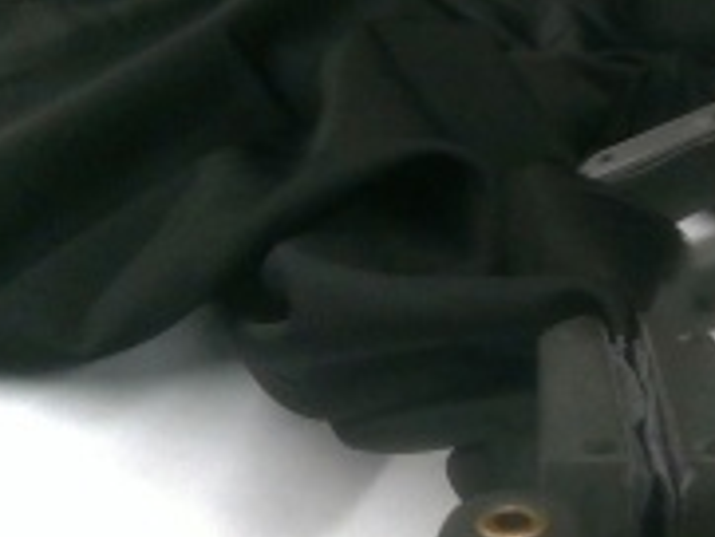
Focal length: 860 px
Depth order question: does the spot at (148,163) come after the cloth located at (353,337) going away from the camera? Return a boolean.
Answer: true
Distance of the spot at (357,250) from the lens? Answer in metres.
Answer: Approximately 0.170 m.
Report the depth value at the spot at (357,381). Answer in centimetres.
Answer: Depth: 15.0 cm.
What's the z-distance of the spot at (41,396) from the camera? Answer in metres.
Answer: Somewhere near 0.193 m.
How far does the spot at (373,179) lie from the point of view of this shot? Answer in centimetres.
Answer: Close to 17.1 cm.
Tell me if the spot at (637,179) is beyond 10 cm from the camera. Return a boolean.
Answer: true
